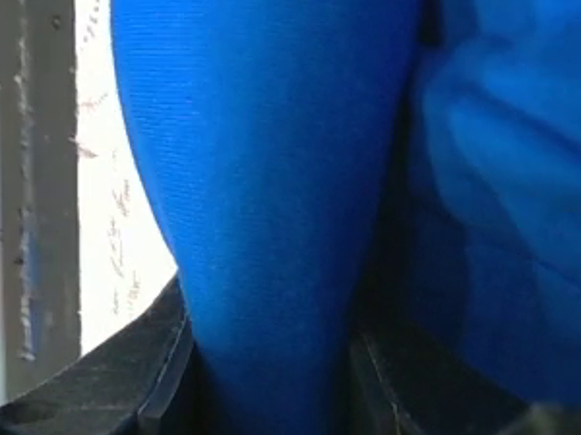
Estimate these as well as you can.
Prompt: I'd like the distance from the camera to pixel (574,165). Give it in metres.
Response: 0.096

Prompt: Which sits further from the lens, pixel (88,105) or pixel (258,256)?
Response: pixel (88,105)

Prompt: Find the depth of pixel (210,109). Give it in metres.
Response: 0.097

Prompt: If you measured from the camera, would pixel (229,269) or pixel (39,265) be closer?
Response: pixel (229,269)

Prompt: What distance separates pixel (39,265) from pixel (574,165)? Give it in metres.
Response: 0.296

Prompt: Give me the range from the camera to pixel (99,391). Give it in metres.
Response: 0.082

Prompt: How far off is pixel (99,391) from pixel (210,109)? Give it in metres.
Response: 0.037

